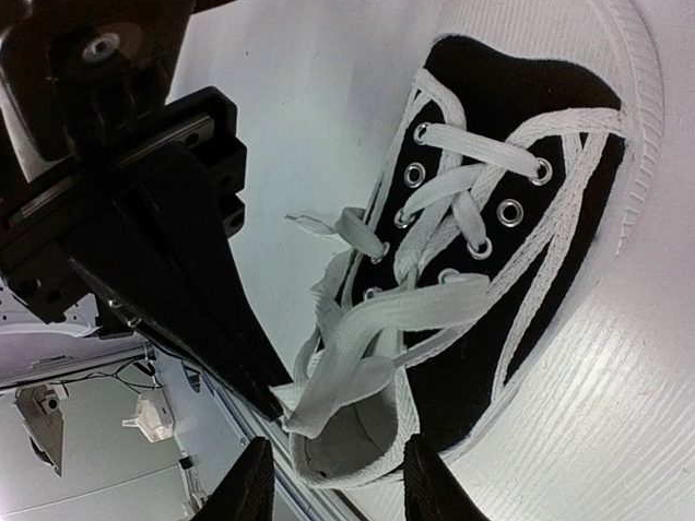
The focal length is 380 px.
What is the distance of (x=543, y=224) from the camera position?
102 millimetres

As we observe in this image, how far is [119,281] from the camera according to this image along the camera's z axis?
0.087m

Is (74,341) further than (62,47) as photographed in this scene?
Yes

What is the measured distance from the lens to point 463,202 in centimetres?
11.6

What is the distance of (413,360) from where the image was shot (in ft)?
0.380

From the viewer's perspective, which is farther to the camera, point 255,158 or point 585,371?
point 255,158

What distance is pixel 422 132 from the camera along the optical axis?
0.409ft

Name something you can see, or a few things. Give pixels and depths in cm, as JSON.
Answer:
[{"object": "toe cap", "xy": [643, 74], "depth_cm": 8.0}]

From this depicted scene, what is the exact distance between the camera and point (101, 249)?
0.086m

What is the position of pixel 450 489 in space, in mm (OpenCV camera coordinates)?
(22, 47, 66)

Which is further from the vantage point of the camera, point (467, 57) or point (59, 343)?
point (59, 343)

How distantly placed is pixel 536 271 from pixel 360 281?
0.058 meters

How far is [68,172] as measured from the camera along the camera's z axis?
91mm

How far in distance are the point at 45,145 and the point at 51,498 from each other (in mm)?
1975

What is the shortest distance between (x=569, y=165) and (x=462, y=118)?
0.128 ft

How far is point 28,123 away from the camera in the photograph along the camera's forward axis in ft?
0.161

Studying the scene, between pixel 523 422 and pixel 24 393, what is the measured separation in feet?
3.286

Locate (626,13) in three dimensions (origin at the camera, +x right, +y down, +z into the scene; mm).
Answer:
(89, -78, 78)
